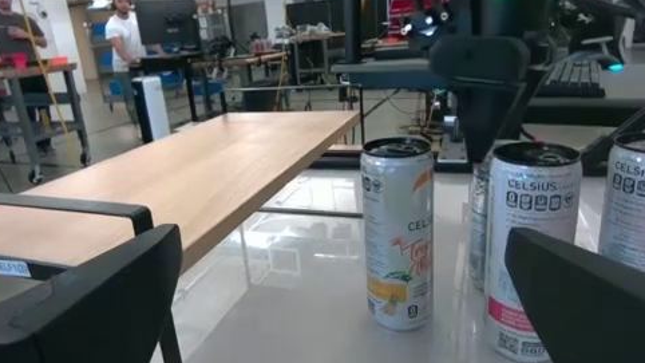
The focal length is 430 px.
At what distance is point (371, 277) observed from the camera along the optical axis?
14.88 inches

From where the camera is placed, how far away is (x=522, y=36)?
1.049 ft

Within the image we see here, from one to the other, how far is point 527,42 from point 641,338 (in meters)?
0.294

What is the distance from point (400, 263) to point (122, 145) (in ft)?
11.265

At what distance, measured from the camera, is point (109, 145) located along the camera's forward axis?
133.30 inches

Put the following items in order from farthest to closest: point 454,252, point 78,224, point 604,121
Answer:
point 604,121, point 454,252, point 78,224

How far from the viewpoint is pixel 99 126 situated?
406.9 cm

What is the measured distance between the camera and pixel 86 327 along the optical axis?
0.066 metres

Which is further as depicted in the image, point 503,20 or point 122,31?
point 122,31

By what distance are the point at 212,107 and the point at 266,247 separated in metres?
3.642

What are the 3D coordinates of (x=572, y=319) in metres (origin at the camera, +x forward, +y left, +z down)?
(0.088, -0.049, 0.027)

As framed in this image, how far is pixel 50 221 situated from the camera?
10.50 inches

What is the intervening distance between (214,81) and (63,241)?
3.955 m

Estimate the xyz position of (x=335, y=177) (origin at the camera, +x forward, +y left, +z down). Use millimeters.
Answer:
(779, -22, -8)

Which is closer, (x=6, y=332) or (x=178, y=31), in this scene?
(x=6, y=332)

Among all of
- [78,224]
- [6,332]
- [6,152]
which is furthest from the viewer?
[6,152]

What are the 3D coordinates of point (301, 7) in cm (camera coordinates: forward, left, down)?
(412.7, 20.4, -168.4)

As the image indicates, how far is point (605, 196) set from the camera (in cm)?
33.2

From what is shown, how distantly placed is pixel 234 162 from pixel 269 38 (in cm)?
420.4

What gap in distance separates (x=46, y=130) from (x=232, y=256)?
366.0 cm

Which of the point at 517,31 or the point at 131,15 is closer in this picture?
the point at 517,31

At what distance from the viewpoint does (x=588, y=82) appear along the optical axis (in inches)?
38.49

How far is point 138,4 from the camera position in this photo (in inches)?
143.45
